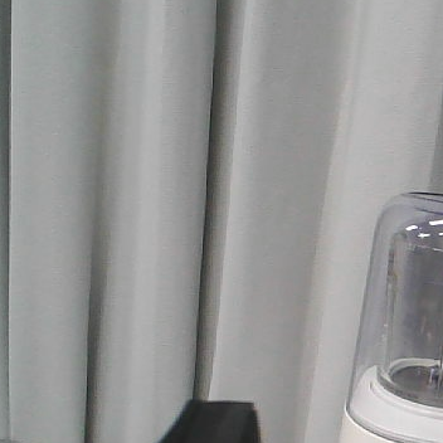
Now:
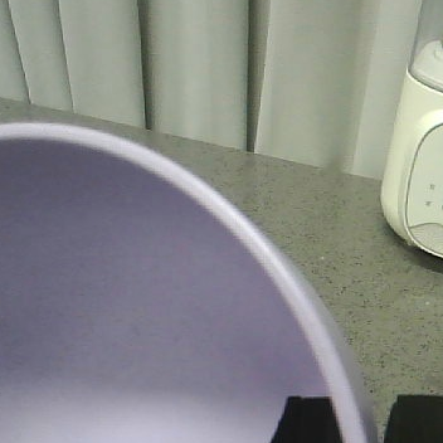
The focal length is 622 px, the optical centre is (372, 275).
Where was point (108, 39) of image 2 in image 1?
[54, 368]
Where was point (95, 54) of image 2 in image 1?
[38, 382]
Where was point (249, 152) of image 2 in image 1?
out of view
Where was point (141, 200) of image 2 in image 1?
out of view
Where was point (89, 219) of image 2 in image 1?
out of view
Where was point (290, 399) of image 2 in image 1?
out of view
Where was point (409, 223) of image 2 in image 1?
out of view
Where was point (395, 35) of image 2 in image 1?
[336, 358]
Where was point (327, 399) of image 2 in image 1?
on the gripper
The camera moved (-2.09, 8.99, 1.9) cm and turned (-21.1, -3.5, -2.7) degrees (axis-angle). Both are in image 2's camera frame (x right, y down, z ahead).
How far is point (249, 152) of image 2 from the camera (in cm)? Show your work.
Same point in image 1: out of view, so can't triangulate
Estimated depth ≈ 76.6 cm
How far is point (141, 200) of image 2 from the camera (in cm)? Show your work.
Same point in image 1: out of view, so can't triangulate
Estimated depth ≈ 12.2 cm
